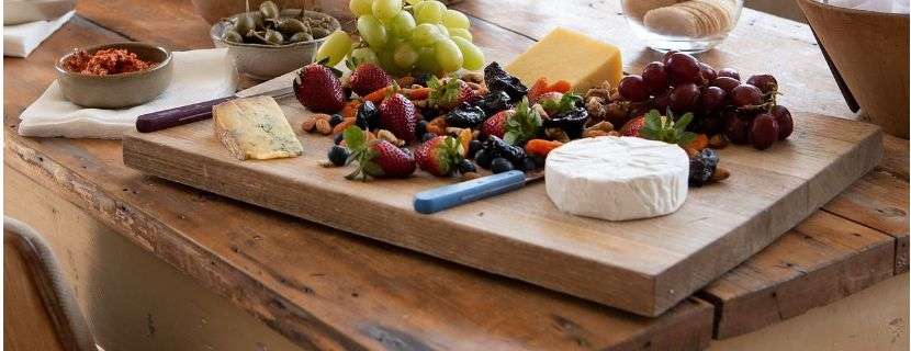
the red grape bunch at x=710, y=99 z distance from camera = 1.74 m
the block of cheddar cheese at x=570, y=60 z distance from camera = 1.90 m
the white cloth napkin at x=115, y=123 z distance from camera = 1.91 m
the small ceramic bowl at x=270, y=54 z distance from camera = 2.05 m
the knife with maroon handle at x=192, y=112 z distance from camera = 1.84 m
the knife with blue handle at x=472, y=190 z distance from camera = 1.63 m
the small ceramic bowl at x=270, y=54 end-to-end length = 0.13 m
length (the red grape bunch at x=710, y=99) = 0.15 m
